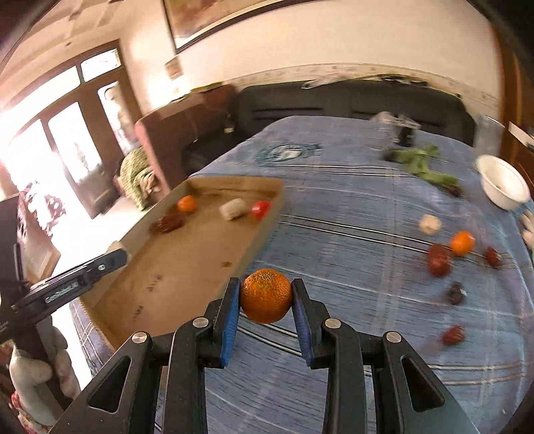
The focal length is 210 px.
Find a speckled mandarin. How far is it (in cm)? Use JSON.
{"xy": [266, 297], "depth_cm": 10.2}
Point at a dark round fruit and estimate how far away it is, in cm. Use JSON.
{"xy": [438, 258], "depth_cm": 16.1}
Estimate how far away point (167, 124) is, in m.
1.244
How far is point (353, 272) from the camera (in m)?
0.206
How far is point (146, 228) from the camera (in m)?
0.305
